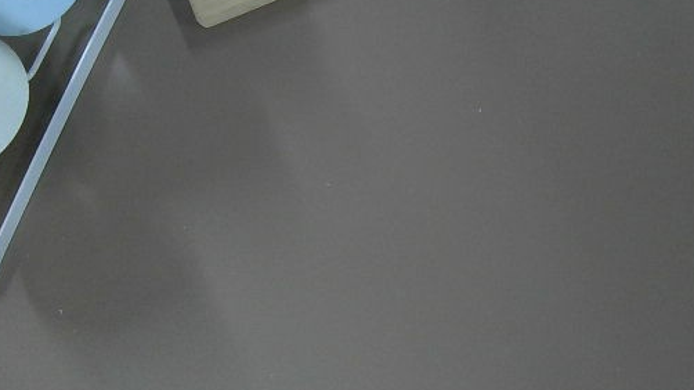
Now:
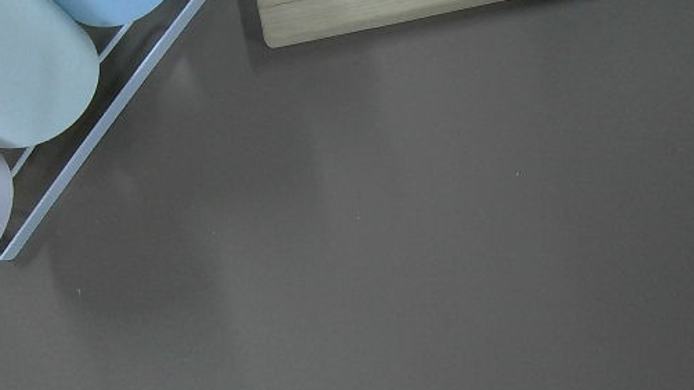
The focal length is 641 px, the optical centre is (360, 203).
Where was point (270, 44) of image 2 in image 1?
[204, 24]
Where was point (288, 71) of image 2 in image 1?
[228, 48]
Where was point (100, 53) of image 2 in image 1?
[29, 63]
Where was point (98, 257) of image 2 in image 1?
[73, 273]
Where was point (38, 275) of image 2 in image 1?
[15, 303]
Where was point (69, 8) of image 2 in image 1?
out of view
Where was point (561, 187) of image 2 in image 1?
[526, 115]
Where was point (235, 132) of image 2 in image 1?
[186, 120]
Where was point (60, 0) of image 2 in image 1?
out of view
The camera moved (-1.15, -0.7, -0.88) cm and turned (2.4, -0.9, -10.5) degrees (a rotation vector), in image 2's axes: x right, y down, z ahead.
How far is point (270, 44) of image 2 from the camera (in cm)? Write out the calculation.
Match in image 1: (204, 24)
Lens distortion: small
With the camera's turn undone = (204, 24) rotated by (-2.4, 0.9, 10.5) degrees = (249, 29)
Parallax in x = 249 - 270 = -21 px
Pixels from centre = 249 - 360 = -111 px
Depth = (focal length * move right - pixels from centre * move ahead) / parallax = (641 * (-1.15) - (-111) * (-0.88)) / (-21) = (-737.15 - 97.68) / (-21) = -834.83 / (-21) = 39.8 cm
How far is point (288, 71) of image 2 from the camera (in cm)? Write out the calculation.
Match in image 1: (228, 48)
Lens distortion: small
With the camera's turn undone = (228, 48) rotated by (-2.4, 0.9, 10.5) degrees = (267, 56)
Parallax in x = 267 - 288 = -21 px
Pixels from centre = 267 - 360 = -93 px
Depth = (focal length * move right - pixels from centre * move ahead) / parallax = (641 * (-1.15) - (-93) * (-0.88)) / (-21) = (-737.15 - 81.84) / (-21) = -818.99 / (-21) = 39.0 cm
